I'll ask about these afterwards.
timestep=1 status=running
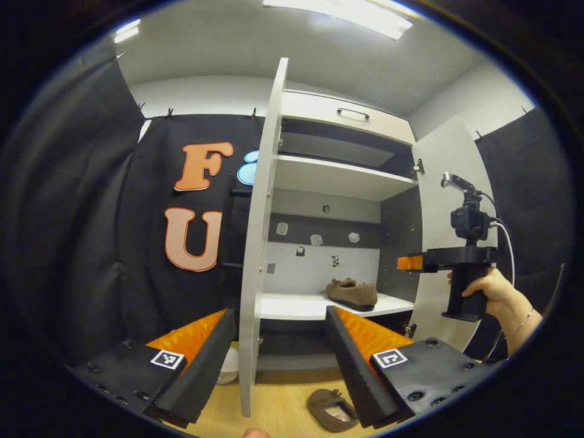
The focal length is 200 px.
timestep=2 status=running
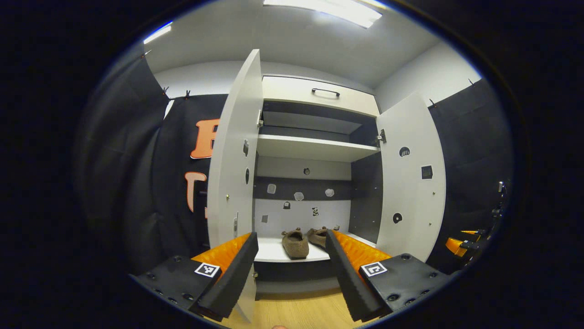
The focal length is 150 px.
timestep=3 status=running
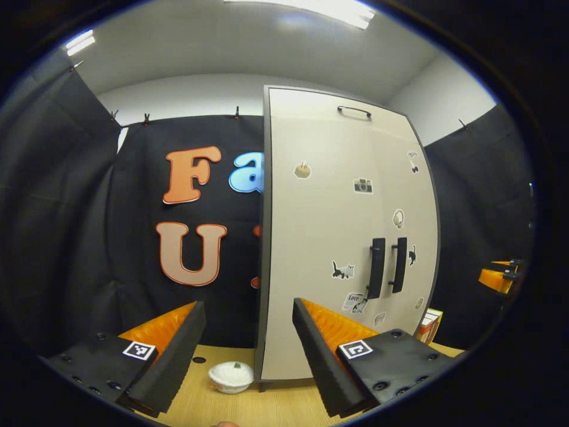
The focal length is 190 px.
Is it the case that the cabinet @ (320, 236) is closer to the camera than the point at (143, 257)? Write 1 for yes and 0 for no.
1
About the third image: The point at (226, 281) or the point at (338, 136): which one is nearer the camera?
Comparing the point at (226, 281) and the point at (338, 136), the smaller distance from the camera belongs to the point at (338, 136).
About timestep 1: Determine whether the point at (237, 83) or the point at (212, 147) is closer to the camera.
The point at (237, 83) and the point at (212, 147) differ in depth, and the closer of them is the point at (212, 147).
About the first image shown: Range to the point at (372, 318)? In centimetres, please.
By my estimate, the point at (372, 318) is 57.7 cm from the camera.
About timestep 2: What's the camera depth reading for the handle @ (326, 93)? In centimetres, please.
The handle @ (326, 93) sits 53.1 cm from the camera.
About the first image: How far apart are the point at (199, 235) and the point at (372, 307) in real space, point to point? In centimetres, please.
A string stretched from the point at (199, 235) to the point at (372, 307) would measure 73.1 cm.
